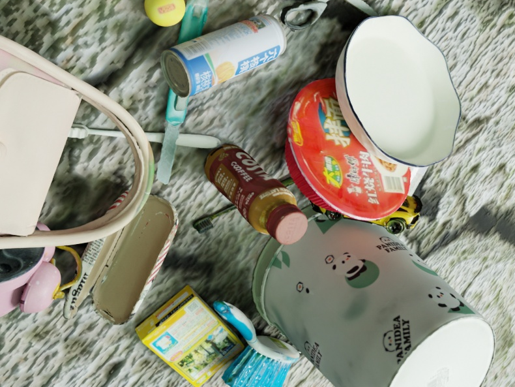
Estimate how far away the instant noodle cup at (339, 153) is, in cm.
76.5
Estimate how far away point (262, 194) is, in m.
0.659
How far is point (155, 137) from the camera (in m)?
0.665
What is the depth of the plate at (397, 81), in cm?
77.7
